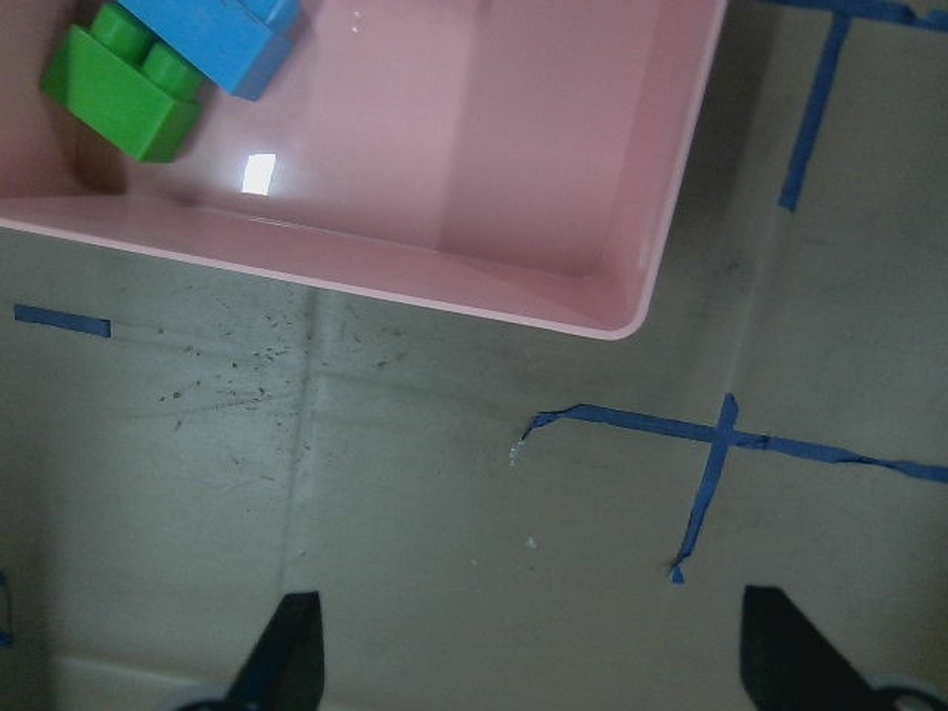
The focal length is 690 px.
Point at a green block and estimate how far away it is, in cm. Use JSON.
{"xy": [120, 80], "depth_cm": 34.4}
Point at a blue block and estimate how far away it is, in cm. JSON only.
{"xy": [234, 40], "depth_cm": 33.6}
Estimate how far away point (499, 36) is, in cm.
35.8
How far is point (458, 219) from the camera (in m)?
0.383
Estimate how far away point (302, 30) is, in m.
0.364
